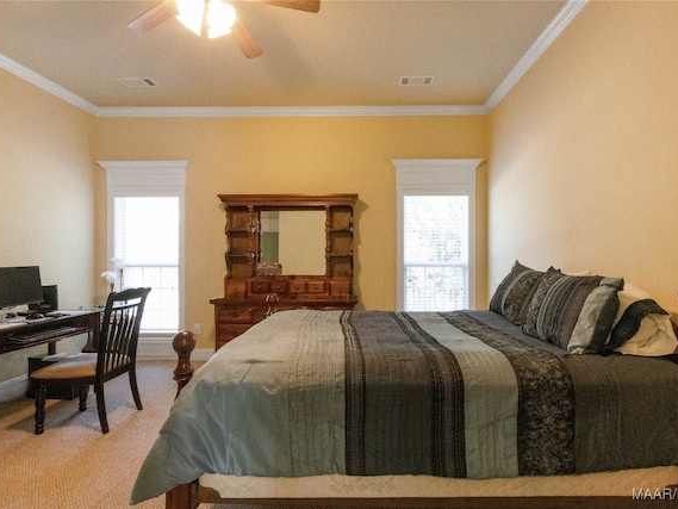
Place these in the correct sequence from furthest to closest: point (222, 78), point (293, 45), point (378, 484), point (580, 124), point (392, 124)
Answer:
point (392, 124) > point (222, 78) > point (293, 45) > point (580, 124) > point (378, 484)

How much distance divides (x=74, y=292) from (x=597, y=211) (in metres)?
5.01

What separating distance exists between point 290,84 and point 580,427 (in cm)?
373

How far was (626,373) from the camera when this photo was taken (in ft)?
5.20

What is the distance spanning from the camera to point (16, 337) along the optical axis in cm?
270

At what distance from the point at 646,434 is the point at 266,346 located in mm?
1591

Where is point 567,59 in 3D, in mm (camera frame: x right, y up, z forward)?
(1683, 1441, 2908)

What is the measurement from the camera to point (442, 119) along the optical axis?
4649 mm

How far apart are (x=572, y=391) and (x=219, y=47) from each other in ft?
11.4

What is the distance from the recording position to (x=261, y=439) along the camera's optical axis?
150 cm

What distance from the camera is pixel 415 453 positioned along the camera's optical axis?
1517mm

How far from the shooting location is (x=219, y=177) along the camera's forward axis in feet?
15.2

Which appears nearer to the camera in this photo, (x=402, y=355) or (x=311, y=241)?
(x=402, y=355)

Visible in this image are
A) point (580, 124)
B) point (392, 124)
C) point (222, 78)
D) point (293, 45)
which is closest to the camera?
point (580, 124)

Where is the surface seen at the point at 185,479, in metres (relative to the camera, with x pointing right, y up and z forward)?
(-0.58, -0.85, 1.45)

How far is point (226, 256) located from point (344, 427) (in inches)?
132

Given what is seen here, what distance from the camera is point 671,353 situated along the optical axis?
1.72 meters

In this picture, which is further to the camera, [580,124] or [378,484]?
[580,124]

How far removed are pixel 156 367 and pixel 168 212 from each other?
1.82m

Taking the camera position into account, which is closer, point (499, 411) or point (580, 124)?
point (499, 411)

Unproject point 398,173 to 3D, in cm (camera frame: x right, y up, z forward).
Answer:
(70, 96, 461)

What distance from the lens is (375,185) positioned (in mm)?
4636

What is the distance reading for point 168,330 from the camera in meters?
4.65
